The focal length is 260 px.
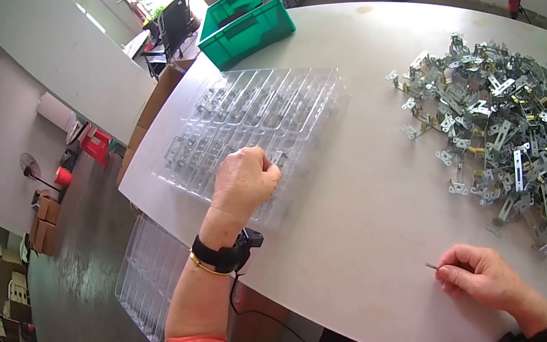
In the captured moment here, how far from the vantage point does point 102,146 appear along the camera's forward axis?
126.72 inches

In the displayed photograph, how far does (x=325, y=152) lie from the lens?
510mm

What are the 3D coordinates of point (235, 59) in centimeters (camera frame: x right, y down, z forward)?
(-14.1, -37.7, 82.9)

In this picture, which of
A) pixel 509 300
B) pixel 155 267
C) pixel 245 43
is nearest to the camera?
pixel 509 300

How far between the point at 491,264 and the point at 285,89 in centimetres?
52.1

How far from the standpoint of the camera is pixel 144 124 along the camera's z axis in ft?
5.882

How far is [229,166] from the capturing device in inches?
13.91

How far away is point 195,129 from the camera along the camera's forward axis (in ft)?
2.207

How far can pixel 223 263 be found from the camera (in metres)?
0.328

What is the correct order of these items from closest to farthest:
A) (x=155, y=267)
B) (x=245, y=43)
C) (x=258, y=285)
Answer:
(x=258, y=285), (x=155, y=267), (x=245, y=43)

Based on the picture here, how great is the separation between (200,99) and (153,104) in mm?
1320

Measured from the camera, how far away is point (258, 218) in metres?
0.407

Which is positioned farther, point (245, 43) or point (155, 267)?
point (245, 43)

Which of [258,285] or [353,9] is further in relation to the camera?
[353,9]

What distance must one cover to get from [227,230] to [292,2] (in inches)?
113.17

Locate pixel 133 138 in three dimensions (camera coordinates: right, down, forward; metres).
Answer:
(-1.089, -0.261, 1.803)

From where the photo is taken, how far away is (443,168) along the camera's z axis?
381mm

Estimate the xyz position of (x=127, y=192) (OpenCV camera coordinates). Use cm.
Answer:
(-54.5, 6.4, 85.4)

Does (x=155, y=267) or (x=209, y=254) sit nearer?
(x=209, y=254)

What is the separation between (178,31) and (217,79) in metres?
2.328

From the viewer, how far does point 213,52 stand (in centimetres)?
79.5

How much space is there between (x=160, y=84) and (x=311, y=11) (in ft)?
4.600

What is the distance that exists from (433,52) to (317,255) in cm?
52.3
